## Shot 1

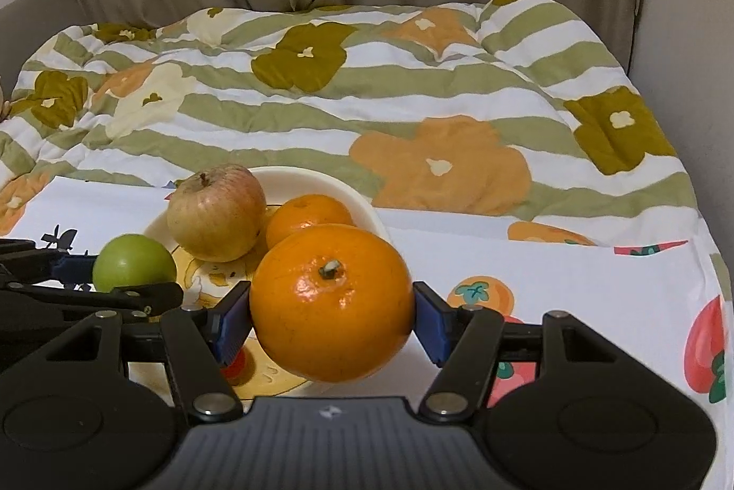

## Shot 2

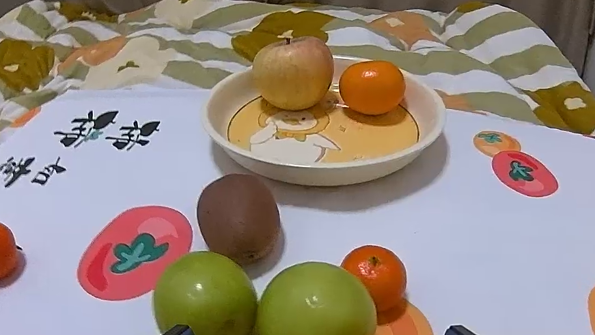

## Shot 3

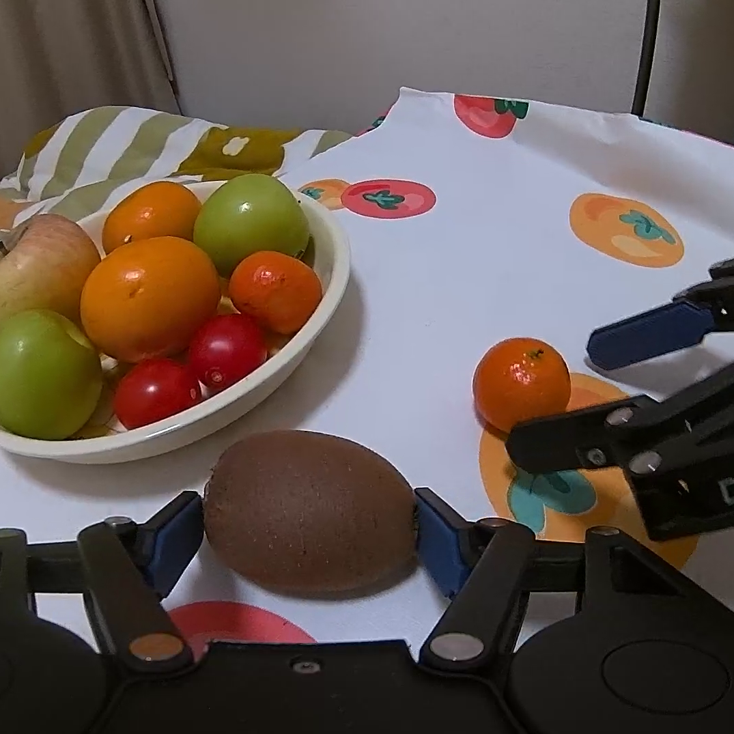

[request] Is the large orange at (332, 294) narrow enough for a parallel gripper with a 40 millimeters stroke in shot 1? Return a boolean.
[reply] false
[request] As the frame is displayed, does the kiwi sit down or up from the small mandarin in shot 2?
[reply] up
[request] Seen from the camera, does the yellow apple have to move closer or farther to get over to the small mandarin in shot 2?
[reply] closer
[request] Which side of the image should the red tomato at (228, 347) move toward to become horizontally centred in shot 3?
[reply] right
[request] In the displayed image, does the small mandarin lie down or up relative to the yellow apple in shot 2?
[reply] down
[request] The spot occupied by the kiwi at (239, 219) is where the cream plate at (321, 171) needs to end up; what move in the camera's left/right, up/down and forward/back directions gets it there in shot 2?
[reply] 47 millimeters to the left, then 31 millimeters down, then 32 millimeters back
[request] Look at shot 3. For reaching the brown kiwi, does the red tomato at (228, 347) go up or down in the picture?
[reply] down
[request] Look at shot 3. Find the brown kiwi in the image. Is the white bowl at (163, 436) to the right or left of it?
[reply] left
